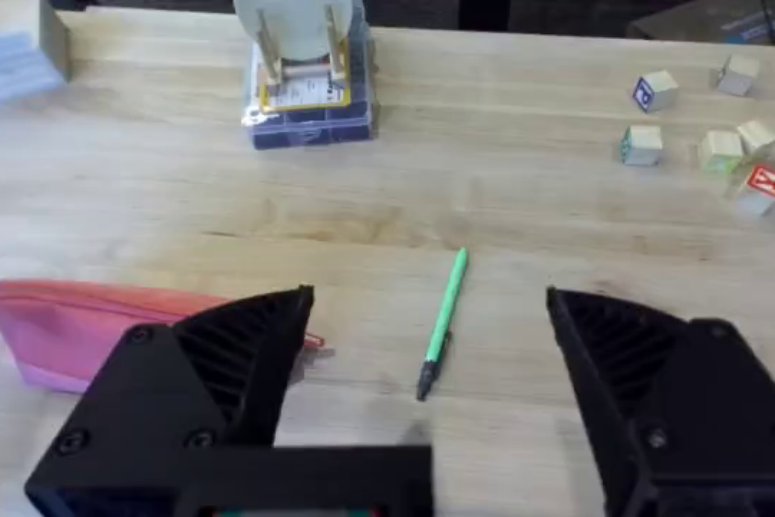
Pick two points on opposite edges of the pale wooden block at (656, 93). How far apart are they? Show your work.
True size ≈ 3.9 cm
Edge pixels: (650, 73), (660, 107)
Size in pixels = √((660 - 650)² + (107 - 73)²) = 35 px
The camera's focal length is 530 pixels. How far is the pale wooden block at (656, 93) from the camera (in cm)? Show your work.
Depth = focal length · true size / size in pixels = 530 · 3.9 / 35 = 59.1 cm
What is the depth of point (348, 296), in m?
0.478
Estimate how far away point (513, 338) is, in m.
0.455
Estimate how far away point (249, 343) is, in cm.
14.6
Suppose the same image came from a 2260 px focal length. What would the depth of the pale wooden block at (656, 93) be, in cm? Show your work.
Depth = focal length · true size / size in pixels = 2260 · 3.9 / 35 = 251.8 cm
